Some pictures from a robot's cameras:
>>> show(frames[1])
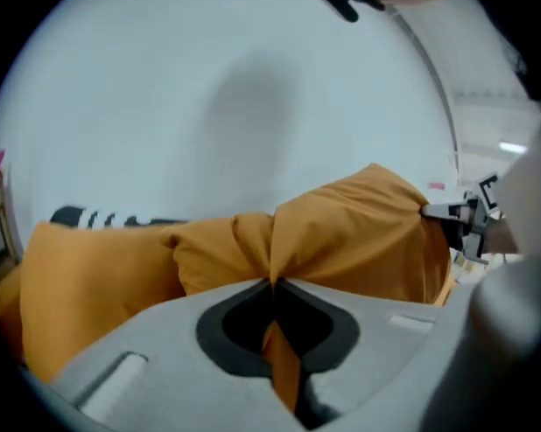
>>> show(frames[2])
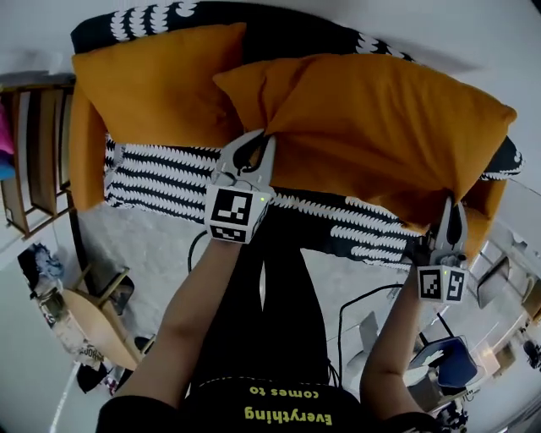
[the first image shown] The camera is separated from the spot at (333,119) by 350 mm.
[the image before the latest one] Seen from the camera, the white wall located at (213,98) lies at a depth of 250 mm.
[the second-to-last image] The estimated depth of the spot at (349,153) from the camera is 403 mm.
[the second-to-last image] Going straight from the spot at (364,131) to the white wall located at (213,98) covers 528 mm.
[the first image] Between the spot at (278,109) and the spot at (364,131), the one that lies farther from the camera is the spot at (364,131).
